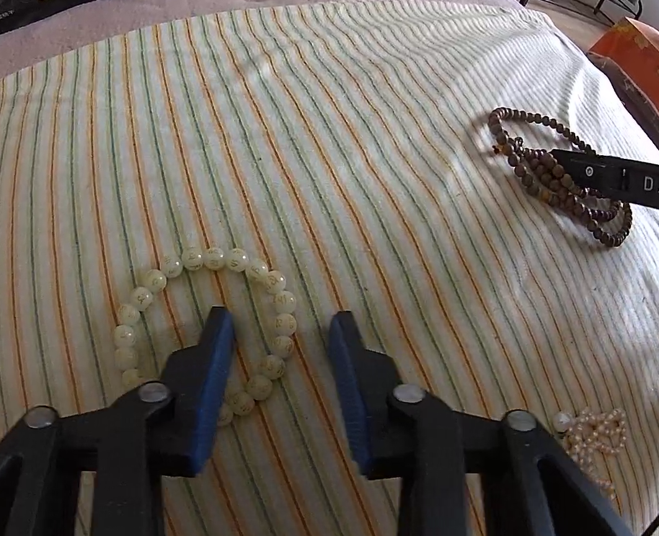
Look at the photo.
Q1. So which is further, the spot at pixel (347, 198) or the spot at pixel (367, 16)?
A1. spot at pixel (367, 16)

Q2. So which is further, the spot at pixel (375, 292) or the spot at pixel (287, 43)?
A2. spot at pixel (287, 43)

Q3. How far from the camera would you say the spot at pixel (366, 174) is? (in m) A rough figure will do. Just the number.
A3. 0.16

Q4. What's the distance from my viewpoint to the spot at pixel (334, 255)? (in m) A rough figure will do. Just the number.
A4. 0.14

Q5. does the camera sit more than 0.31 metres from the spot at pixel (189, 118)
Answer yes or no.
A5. no

